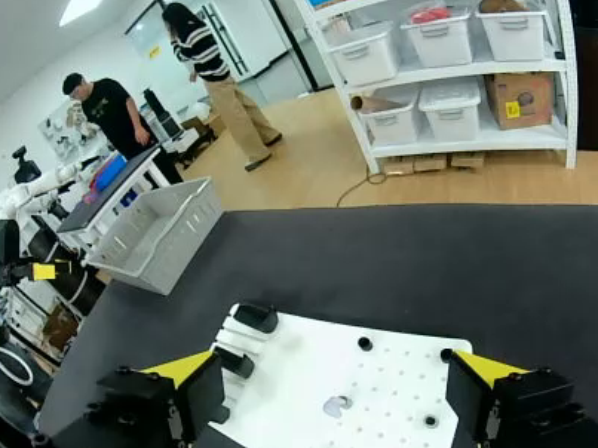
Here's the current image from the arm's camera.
deeper object, the surface at 276,249 vs the surface at 327,365 - The surface at 276,249
the surface at 254,223 depth - 0.55 meters
farther from viewpoint the surface at 385,113 vs the surface at 227,110 - The surface at 227,110
the surface at 347,141 camera depth - 2.27 meters
estimated depth of the surface at 334,11 - 1.22 meters
